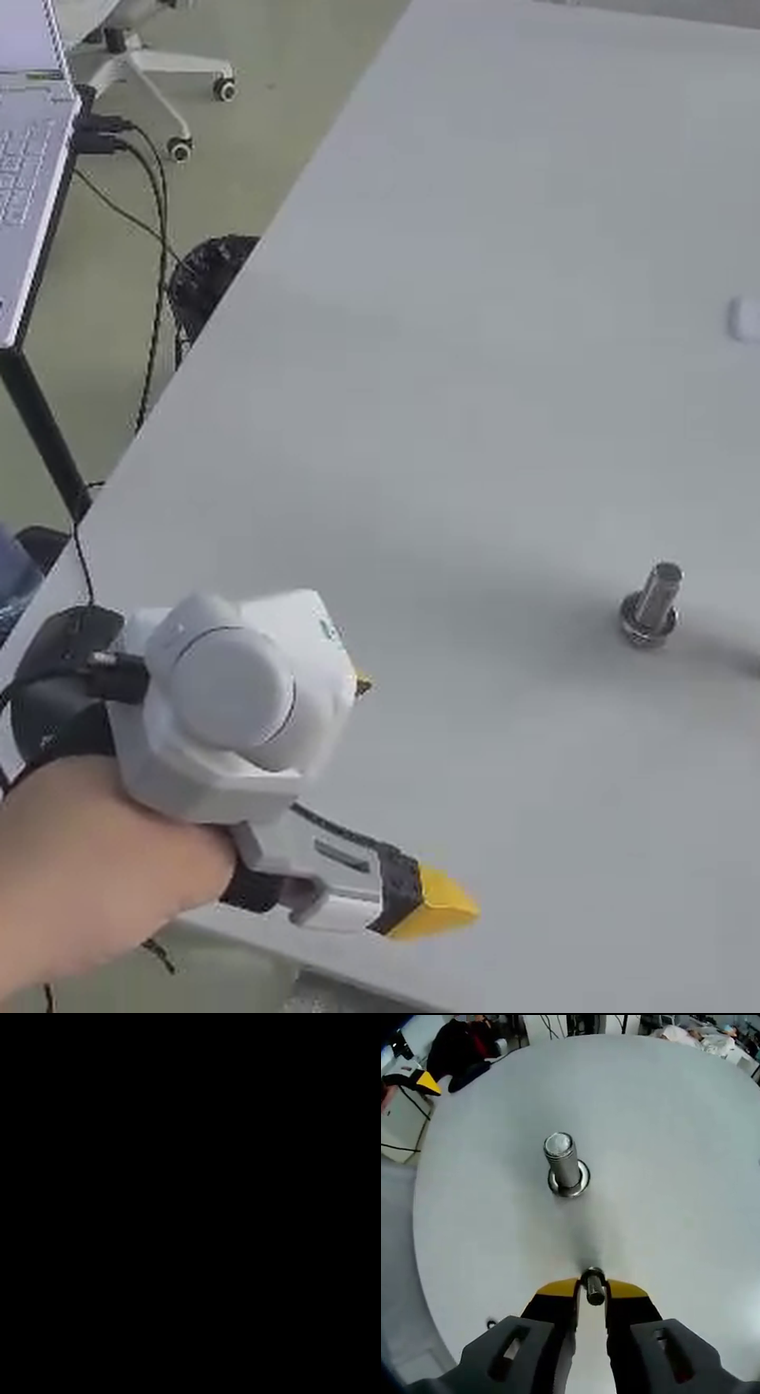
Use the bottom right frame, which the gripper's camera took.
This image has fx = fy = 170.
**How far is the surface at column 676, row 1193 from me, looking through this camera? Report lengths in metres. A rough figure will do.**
Estimated at 0.15 m.

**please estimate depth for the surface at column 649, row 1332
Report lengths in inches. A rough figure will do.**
The camera is 2 in from the surface at column 649, row 1332.

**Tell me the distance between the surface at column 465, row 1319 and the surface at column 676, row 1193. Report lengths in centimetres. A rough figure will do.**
Around 28 cm.

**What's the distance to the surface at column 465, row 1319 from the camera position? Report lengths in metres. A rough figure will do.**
0.13 m.

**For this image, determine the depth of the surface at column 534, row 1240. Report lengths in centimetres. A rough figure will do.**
15 cm from the camera.

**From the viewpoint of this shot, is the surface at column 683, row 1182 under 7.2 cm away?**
No

